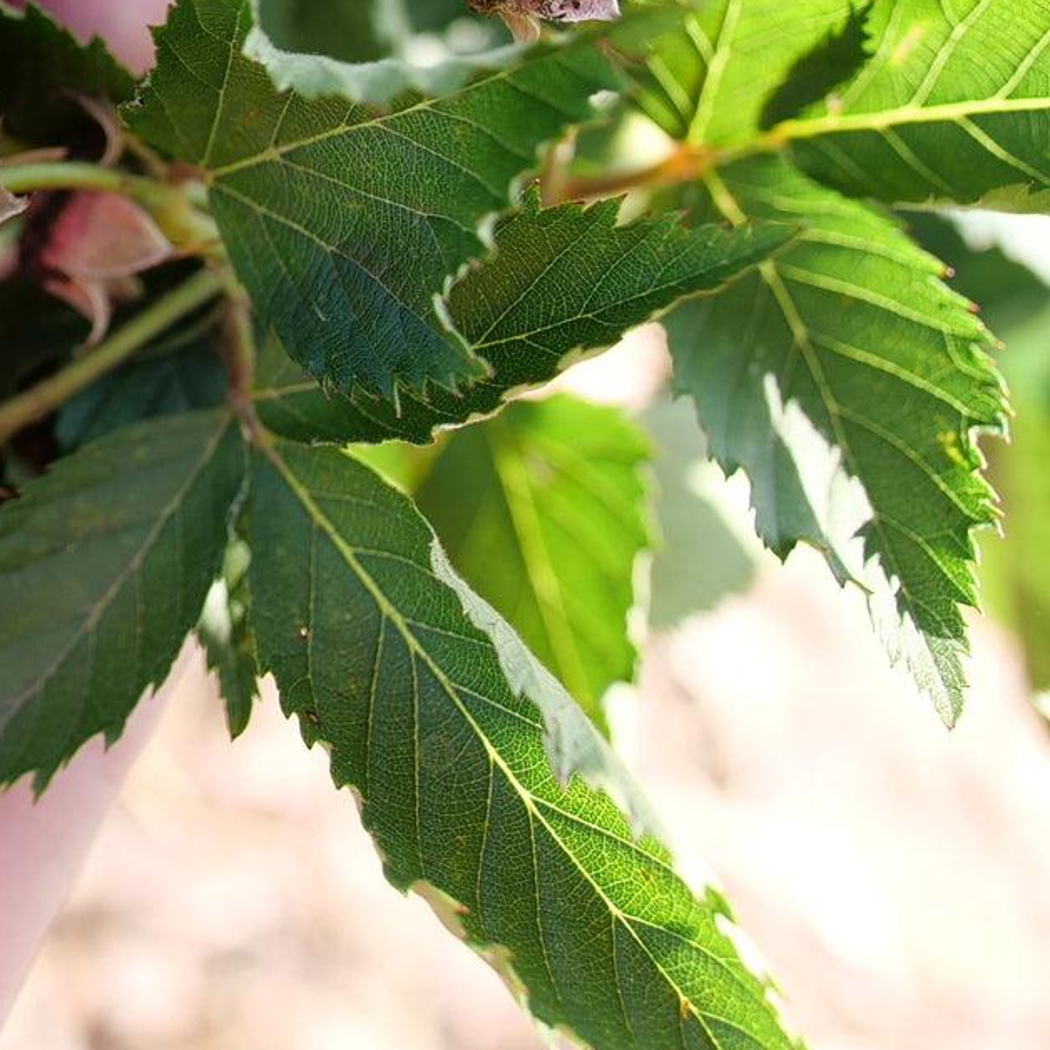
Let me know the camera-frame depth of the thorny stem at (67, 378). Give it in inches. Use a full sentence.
From the lens, the thorny stem at (67, 378) is about 7.4 in away.
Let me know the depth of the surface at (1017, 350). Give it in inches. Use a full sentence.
From the lens, the surface at (1017, 350) is about 9.4 in away.
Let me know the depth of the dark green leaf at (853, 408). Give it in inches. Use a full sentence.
From the lens, the dark green leaf at (853, 408) is about 6.7 in away.
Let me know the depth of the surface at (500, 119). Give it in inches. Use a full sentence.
From the lens, the surface at (500, 119) is about 5.9 in away.
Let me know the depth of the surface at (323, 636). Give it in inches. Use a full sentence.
From the lens, the surface at (323, 636) is about 6.7 in away.
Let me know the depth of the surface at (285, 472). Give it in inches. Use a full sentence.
From the lens, the surface at (285, 472) is about 6.9 in away.
